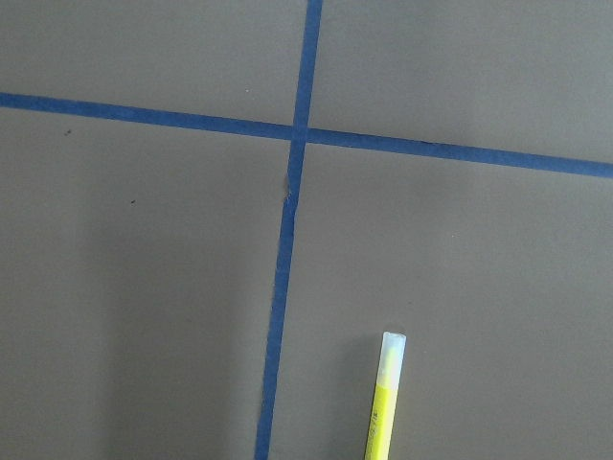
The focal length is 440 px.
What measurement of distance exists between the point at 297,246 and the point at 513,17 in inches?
8.62

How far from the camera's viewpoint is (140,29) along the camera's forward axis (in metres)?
0.305

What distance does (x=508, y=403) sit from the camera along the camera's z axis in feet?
1.043

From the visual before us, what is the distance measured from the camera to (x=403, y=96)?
30.8 centimetres

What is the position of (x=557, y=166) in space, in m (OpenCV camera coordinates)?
(0.176, -0.044, 0.312)

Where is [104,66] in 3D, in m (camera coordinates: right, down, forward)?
(-0.140, -0.112, 0.306)

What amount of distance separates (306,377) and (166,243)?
0.138 metres

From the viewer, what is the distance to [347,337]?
31.5cm

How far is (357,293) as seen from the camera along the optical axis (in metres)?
0.314

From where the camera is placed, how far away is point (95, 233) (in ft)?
1.020

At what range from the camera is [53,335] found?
314 millimetres

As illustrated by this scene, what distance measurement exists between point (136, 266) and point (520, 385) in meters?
0.287

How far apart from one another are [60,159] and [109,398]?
0.565 ft

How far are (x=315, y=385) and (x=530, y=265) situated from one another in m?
0.175

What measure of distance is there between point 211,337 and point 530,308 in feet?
0.748

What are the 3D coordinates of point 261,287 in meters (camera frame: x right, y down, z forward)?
(-0.032, 0.042, 0.314)

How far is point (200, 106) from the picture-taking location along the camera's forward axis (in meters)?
0.308

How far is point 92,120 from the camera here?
0.308 metres
